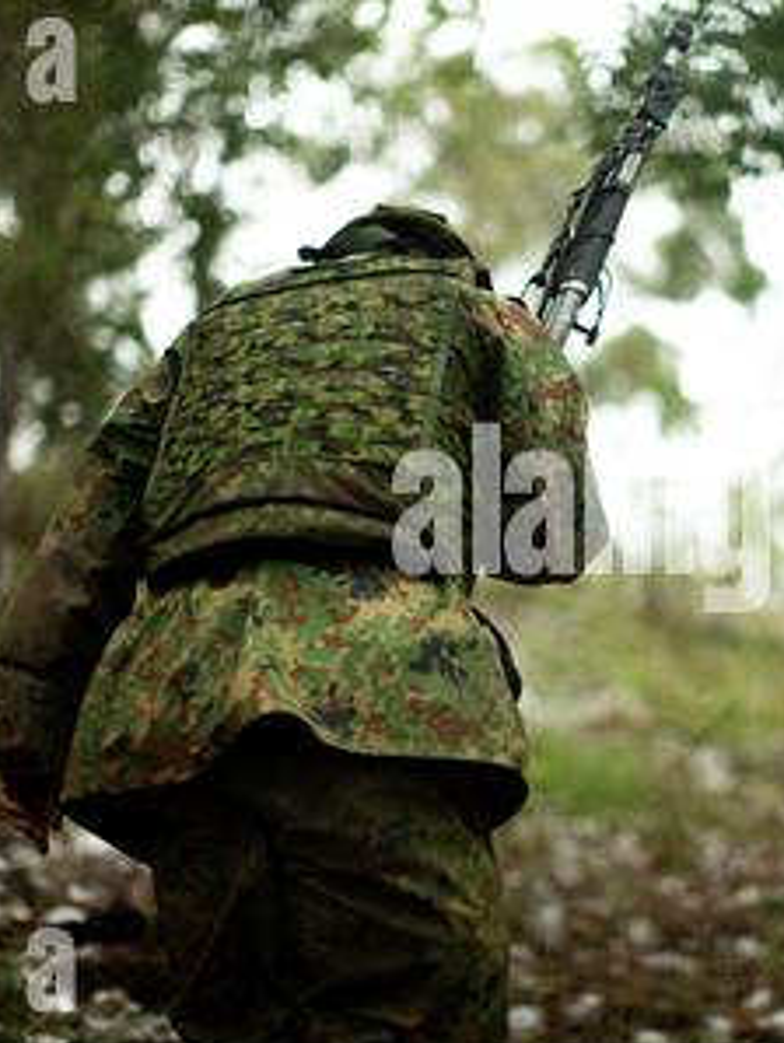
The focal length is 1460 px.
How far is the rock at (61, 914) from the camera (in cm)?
535.5
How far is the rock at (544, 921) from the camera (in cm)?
666.0
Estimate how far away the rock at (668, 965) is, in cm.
636.1
